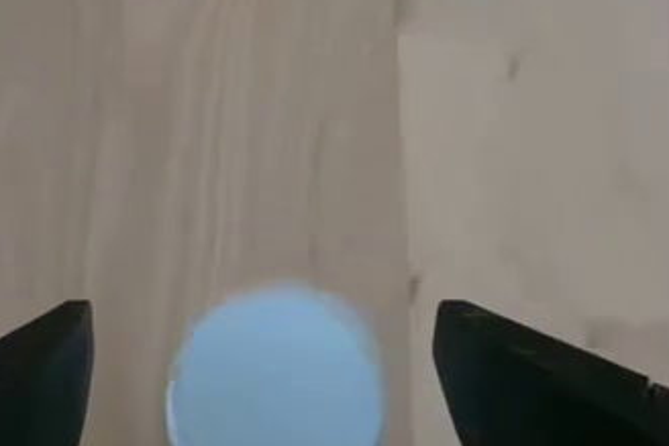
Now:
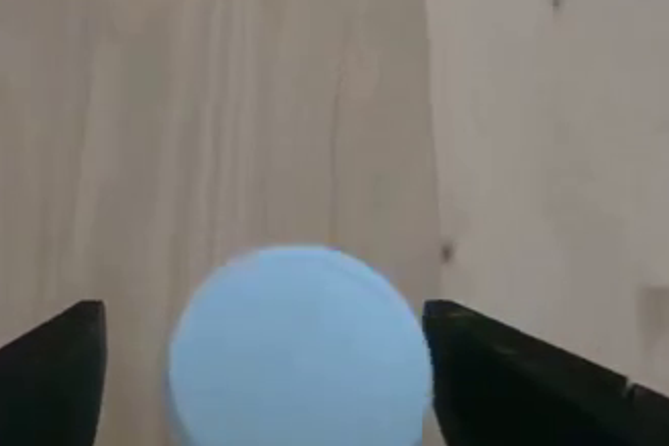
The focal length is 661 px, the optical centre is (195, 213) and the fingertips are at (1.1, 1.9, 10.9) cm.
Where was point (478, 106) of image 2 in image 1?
[442, 161]
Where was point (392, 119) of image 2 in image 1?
[367, 171]
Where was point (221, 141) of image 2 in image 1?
[215, 191]
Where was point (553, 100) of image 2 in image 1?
[508, 156]
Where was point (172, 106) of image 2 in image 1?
[172, 160]
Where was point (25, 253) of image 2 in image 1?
[40, 286]
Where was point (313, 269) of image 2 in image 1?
[294, 304]
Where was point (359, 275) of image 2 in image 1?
[335, 309]
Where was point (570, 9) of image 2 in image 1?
[524, 76]
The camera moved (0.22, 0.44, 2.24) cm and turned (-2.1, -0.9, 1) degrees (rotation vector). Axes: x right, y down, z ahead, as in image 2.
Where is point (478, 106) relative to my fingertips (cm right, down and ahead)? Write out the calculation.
In image 1: (442, 161)
Lens distortion: small
Without the rotation = (442, 161) rotated by (2.1, 0.9, -1) degrees = (454, 132)
Shift in y = 132 - 106 = 26 px
Pixels from centre = 132 - 213 = -81 px
Depth = (focal length · move down - pixels from centre · move ahead) / shift = (661 · 0.44 - (-81) · 2.24) / 26 = (290.84 - (-181.44)) / 26 = 472.28 / 26 = 18.2 cm
Right of the camera = (x - centre x) · depth / focal length = (478 - 195) · 18.2 / 661 = 7.8 cm
Down from the camera = (y - centre y) · depth / focal length = (106 - 213) · 18.2 / 661 = -2.9 cm
Offset = (right, down, depth) - fingertips = (7.8, -2.9, 18.2) - (1.1, 1.9, 10.9) = (6.7, -4.8, 7.3) cm
Between the fingers? no
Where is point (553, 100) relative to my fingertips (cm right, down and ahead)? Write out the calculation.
In image 1: (508, 156)
Lens distortion: small
Without the rotation = (508, 156) rotated by (2.1, 0.9, -1) degrees = (521, 125)
Shift in x = 521 - 553 = -32 px
Pixels from centre = 521 - 195 = 326 px
Depth = (focal length · move right - pixels from centre · move ahead) / shift = (661 · 0.22 - 326 · 2.24) / (-32) = (145.42 - 730.24) / (-32) = -584.82 / (-32) = 18.3 cm
Right of the camera = (x - centre x) · depth / focal length = (553 - 195) · 18.3 / 661 = 9.9 cm
Down from the camera = (y - centre y) · depth / focal length = (100 - 213) · 18.3 / 661 = -3.1 cm
Offset = (right, down, depth) - fingertips = (9.9, -3.1, 18.3) - (1.1, 1.9, 10.9) = (8.8, -5.0, 7.4) cm
Between the fingers? no
